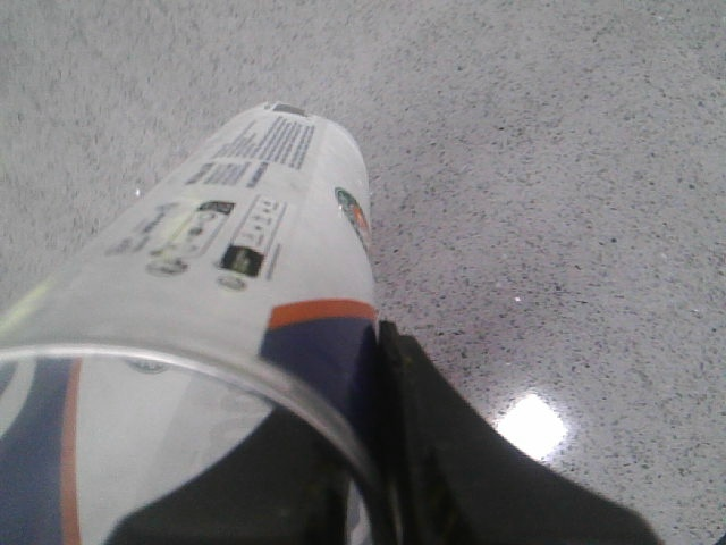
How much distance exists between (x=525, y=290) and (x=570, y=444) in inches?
3.48

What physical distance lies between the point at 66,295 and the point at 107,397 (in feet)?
0.143

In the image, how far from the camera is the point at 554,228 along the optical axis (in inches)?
13.41

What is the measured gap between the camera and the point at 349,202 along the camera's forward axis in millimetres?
161

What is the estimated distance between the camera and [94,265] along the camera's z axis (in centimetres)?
9.8

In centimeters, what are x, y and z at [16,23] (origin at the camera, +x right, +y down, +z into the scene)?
(-25.8, -16.6, 41.5)

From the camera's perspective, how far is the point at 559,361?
1.055ft

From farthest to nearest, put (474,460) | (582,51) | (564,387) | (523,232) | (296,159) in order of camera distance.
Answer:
(582,51) → (523,232) → (564,387) → (296,159) → (474,460)

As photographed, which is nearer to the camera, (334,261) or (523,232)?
(334,261)

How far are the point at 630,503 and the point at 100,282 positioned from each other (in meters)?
0.310

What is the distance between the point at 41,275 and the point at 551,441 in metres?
0.331

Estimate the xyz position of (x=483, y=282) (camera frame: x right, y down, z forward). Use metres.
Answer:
(0.072, 0.021, 0.336)

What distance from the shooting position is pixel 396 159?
0.361 meters

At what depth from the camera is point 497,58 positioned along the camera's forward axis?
0.372 meters

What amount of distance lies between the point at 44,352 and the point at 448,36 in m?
0.356

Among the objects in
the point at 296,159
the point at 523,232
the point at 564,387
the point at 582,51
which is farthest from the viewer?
the point at 582,51

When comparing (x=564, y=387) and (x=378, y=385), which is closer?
(x=378, y=385)

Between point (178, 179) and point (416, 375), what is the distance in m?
0.080

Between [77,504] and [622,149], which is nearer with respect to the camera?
[77,504]

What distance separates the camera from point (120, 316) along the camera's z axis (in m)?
0.083

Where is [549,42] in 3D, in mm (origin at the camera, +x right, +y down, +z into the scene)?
(123, -135, 371)

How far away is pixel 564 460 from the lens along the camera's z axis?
30.9 centimetres

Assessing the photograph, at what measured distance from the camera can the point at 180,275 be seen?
0.312 feet
